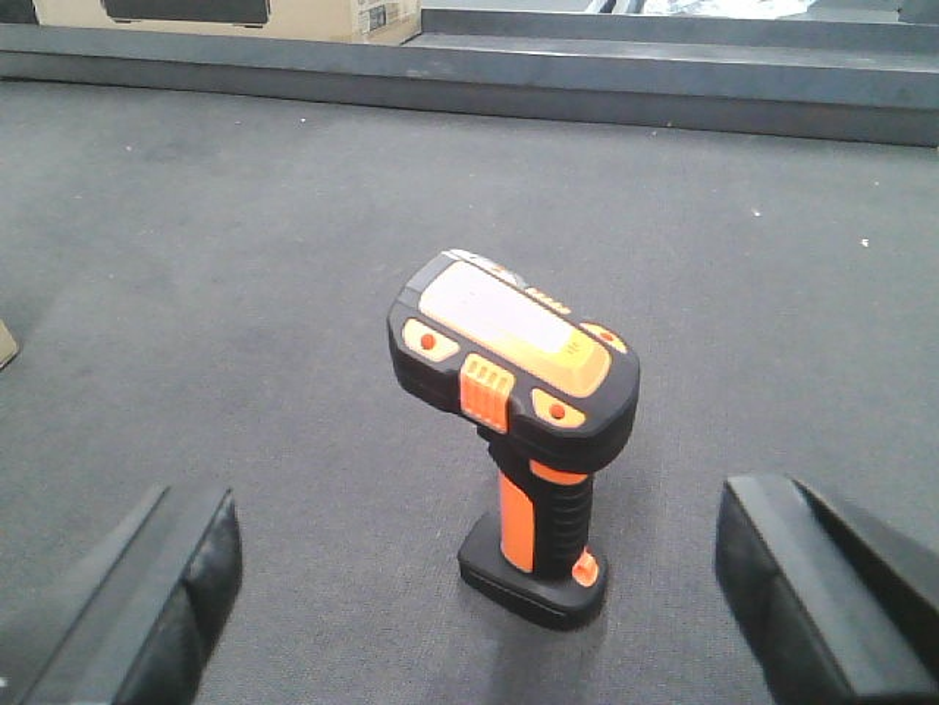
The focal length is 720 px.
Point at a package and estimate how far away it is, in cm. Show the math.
Location: (301, 25)
Edges: (38, 22), (418, 22)
Size in pixels = 418 - 38 = 380 px
Physical size ~ 52.1 cm
Depth = focal length * physical size / size in pixels = 720 * 52.1 / 380 = 98.7 cm
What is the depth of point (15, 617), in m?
0.078
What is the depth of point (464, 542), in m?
0.397
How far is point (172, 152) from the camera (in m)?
0.846
